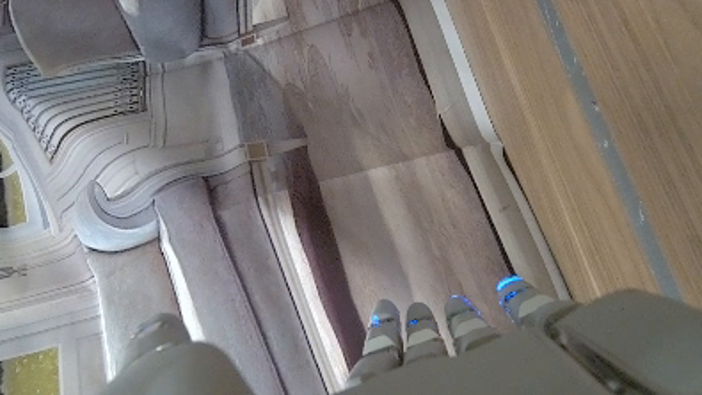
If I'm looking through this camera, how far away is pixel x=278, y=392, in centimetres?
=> About 40.8 centimetres.
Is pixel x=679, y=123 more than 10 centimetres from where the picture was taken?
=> Yep.
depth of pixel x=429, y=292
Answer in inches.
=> About 14.8 inches.
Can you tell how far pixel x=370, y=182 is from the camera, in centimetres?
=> About 43.9 centimetres.
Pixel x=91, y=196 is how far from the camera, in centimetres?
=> About 51.9 centimetres.
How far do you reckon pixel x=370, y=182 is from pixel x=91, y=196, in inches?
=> About 14.5 inches.
